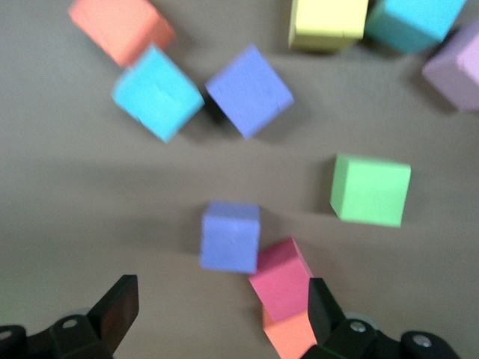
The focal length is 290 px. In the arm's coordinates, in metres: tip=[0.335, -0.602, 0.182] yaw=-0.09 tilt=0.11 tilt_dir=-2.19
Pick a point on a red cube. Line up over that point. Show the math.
Red cube: at (281, 279)
Going straight down, the gripper lands at: (239, 216)
Offset right in the image ~ 0.043 m
Offset up in the image ~ -0.066 m
Image right, in the arm's axes = (cos(yaw), sin(yaw)) = (cos(-0.09), sin(-0.09)) = (0.996, -0.090)
Image up, in the arm's axes = (-sin(yaw), cos(yaw)) = (0.090, 0.996)
Move = offset right * image right + offset up * image up = 0.043 * (0.996, -0.090) + (-0.066) * (0.090, 0.996) = (0.037, -0.070) m
Target = tip + move = (0.335, -0.602) + (0.037, -0.070) = (0.372, -0.672) m
Length of the move = sqrt(0.037**2 + (-0.070)**2) = 0.079 m
Lined up already (within 0.02 m)? 0.079 >= 0.02, so no
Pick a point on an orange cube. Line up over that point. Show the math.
Orange cube: at (292, 339)
Going straight down, the gripper lands at: (239, 216)
Offset right in the image ~ 0.056 m
Offset up in the image ~ -0.140 m
Image right, in the arm's axes = (cos(yaw), sin(yaw)) = (cos(-0.09), sin(-0.09)) = (0.996, -0.090)
Image up, in the arm's axes = (-sin(yaw), cos(yaw)) = (0.090, 0.996)
Move = offset right * image right + offset up * image up = 0.056 * (0.996, -0.090) + (-0.140) * (0.090, 0.996) = (0.043, -0.144) m
Target = tip + move = (0.335, -0.602) + (0.043, -0.144) = (0.378, -0.746) m
Length of the move = sqrt(0.043**2 + (-0.144)**2) = 0.150 m
Lined up already (within 0.02 m)? 0.150 >= 0.02, so no
